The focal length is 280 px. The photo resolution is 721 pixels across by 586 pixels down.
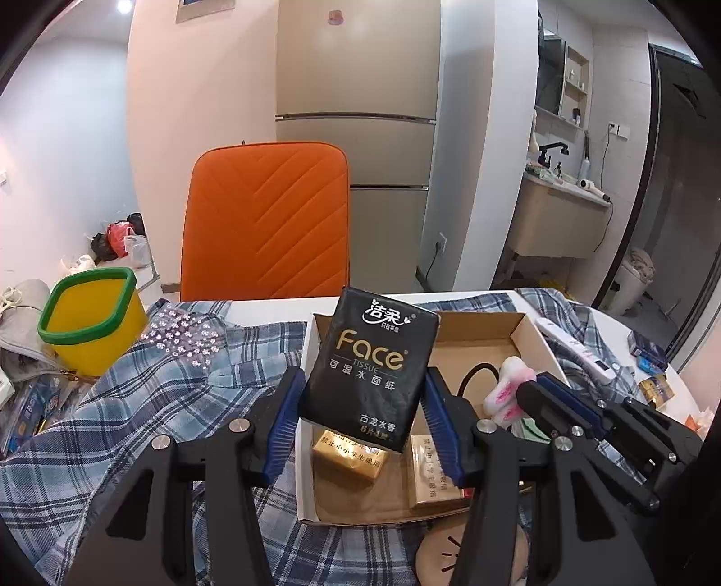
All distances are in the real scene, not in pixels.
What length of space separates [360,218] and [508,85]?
2.804 ft

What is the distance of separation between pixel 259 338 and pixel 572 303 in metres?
0.466

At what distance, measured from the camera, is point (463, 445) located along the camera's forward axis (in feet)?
0.233

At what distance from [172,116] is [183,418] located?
4.975ft

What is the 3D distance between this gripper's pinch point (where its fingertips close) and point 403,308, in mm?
38

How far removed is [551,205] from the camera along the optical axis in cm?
107.2

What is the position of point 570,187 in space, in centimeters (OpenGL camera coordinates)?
(113.5, 61.2, -107.4)

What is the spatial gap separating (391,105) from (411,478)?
0.934 meters

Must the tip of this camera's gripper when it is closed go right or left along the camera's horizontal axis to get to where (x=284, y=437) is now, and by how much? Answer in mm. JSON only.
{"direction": "left", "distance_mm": 25}

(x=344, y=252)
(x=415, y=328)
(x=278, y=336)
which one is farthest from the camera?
(x=344, y=252)

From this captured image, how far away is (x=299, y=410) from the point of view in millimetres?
105

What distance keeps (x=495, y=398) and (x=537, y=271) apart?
7.482 feet

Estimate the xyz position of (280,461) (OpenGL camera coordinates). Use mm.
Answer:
(-25, -51, -75)

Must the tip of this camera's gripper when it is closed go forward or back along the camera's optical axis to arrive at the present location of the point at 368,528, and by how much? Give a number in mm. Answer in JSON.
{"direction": "forward", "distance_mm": 19}

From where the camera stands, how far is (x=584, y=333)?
30.3 cm

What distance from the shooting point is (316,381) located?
0.359 feet

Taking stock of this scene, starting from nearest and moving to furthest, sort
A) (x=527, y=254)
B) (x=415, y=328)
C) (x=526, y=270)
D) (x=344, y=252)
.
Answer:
(x=415, y=328), (x=344, y=252), (x=527, y=254), (x=526, y=270)

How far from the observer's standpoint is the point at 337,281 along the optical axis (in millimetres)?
488

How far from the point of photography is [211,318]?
0.297 metres

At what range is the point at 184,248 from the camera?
519 mm

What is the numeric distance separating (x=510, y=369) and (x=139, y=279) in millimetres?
2338

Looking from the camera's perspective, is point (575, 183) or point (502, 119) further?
point (575, 183)

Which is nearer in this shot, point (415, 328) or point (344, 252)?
point (415, 328)

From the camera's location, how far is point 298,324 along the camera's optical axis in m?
0.310

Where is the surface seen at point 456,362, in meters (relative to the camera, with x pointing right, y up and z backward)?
(0.103, -0.065, -0.275)

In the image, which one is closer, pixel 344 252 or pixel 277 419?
pixel 277 419

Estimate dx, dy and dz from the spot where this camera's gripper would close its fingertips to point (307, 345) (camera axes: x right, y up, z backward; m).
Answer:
(-0.044, -0.003, -0.099)
